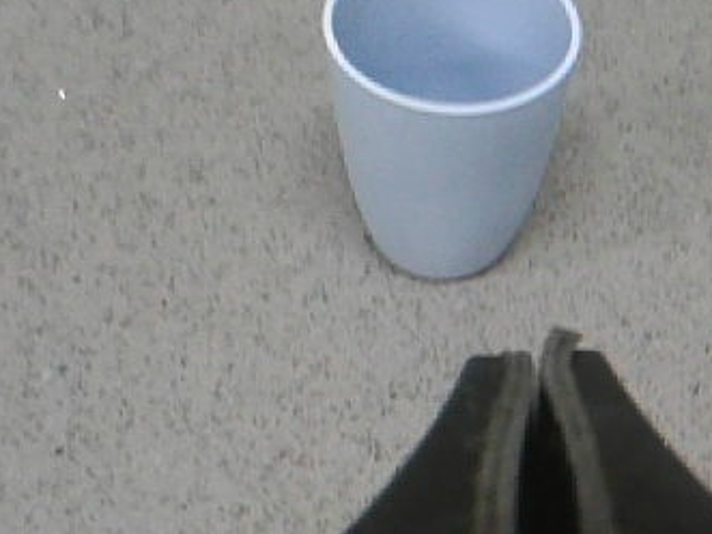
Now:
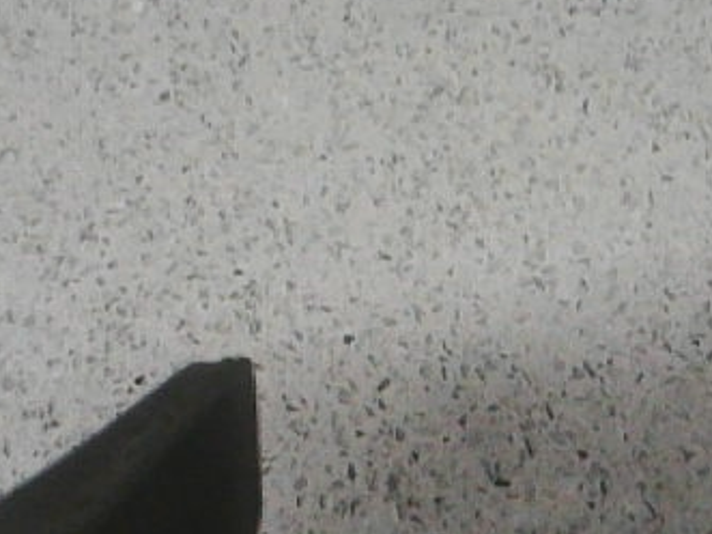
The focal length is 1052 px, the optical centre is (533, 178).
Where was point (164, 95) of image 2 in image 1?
[61, 453]
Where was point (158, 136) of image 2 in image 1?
[51, 488]
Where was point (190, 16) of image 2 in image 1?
[91, 388]
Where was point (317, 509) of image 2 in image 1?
out of view
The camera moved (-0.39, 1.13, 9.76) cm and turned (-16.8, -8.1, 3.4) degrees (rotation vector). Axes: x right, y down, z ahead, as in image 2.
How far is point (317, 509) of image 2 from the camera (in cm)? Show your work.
Same point in image 1: out of view, so can't triangulate
Depth by eye ≈ 22.0 cm
